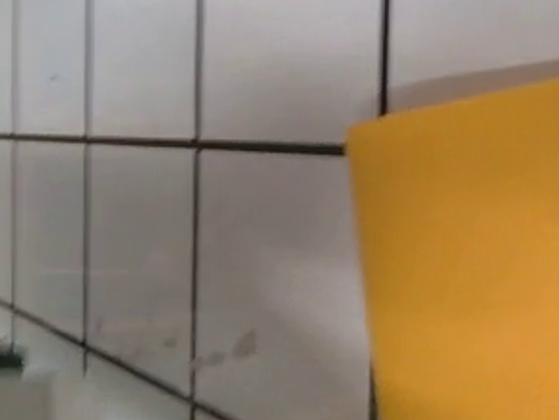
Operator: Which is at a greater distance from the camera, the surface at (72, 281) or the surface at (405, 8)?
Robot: the surface at (72, 281)
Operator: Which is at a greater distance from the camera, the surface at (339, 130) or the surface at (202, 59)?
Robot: the surface at (202, 59)
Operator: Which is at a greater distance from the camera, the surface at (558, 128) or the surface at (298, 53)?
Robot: the surface at (298, 53)
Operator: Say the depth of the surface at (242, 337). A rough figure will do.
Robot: about 11 inches
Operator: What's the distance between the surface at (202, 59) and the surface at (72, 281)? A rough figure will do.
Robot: about 6 inches
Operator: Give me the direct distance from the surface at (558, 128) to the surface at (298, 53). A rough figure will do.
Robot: about 4 inches
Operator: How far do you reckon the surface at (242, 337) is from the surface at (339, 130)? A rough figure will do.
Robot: about 3 inches
